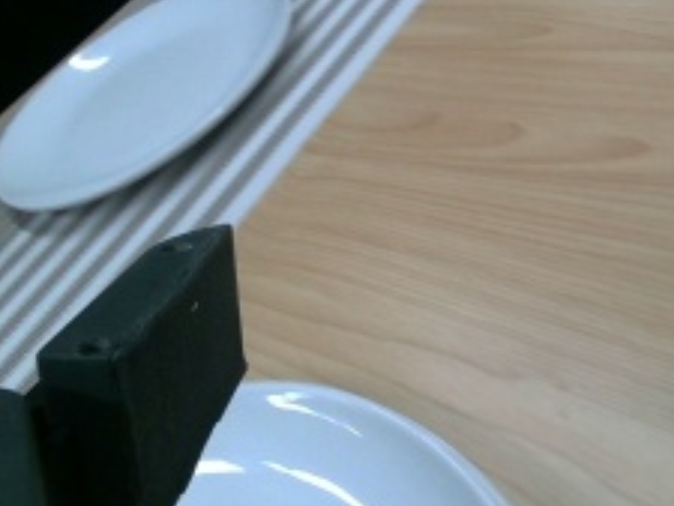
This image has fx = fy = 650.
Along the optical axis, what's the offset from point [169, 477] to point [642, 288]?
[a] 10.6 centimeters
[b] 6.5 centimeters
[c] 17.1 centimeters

a

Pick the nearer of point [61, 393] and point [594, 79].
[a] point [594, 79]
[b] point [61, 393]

b

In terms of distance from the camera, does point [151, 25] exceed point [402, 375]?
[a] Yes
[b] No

a

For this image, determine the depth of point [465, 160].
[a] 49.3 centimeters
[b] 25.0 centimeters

b

